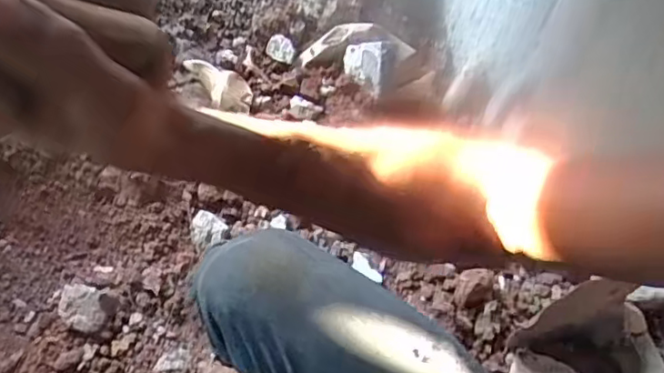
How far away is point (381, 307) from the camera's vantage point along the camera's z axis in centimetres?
45.2

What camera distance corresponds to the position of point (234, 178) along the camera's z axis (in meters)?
0.312

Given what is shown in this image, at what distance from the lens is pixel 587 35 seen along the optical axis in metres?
0.959

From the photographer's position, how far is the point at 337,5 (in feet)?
3.561

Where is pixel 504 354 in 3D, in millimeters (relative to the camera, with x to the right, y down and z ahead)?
(229, 224, 794)

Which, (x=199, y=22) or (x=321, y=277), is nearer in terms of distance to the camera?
(x=321, y=277)

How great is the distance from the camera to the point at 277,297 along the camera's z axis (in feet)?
1.376

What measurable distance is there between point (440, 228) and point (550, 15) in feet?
2.307

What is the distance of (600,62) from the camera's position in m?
0.996

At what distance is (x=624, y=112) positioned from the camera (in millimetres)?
1059

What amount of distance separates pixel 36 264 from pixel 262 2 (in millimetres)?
606

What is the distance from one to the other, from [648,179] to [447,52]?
0.896m

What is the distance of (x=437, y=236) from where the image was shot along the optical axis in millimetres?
378

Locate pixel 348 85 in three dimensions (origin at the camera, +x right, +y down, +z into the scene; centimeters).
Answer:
(2.9, -17.6, 101.5)

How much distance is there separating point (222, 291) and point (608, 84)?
0.857 metres

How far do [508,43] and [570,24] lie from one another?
0.105m

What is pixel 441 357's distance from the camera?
443mm

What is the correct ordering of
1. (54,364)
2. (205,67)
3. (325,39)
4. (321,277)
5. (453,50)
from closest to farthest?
(321,277), (54,364), (205,67), (325,39), (453,50)

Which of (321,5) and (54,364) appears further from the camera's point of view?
(321,5)

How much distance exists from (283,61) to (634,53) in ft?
1.937

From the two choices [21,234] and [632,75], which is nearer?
[21,234]

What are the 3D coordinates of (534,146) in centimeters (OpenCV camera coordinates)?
(39.1, -7.7, 114.3)

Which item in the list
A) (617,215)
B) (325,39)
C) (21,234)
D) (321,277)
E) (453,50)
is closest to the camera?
(617,215)
